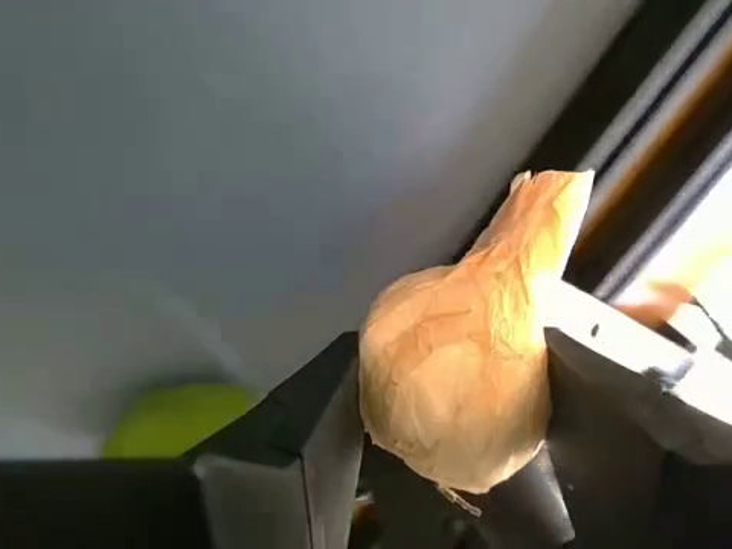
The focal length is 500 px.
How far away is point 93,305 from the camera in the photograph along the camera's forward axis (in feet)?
0.510

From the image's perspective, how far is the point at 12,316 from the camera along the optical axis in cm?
14.7

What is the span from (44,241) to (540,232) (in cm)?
12.9

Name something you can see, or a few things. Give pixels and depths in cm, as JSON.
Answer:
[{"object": "garlic bulb", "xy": [467, 366], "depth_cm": 8.9}]

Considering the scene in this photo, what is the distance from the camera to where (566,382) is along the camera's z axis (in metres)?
0.084

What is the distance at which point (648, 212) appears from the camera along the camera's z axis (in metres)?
0.187

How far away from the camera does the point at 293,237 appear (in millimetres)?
170

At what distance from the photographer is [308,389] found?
7.8 cm

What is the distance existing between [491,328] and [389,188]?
0.093 metres

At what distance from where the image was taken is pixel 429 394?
0.088m

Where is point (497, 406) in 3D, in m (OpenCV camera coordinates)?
(0.023, 0.023, 0.086)

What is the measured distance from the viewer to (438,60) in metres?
0.154

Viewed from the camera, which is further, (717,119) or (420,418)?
(717,119)

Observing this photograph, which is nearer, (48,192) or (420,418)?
(420,418)

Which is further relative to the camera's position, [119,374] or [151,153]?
[119,374]

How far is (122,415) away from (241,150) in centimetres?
10.9

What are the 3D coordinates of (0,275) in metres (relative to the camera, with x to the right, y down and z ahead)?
(-0.100, 0.000, 0.139)

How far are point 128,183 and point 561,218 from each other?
0.370 ft
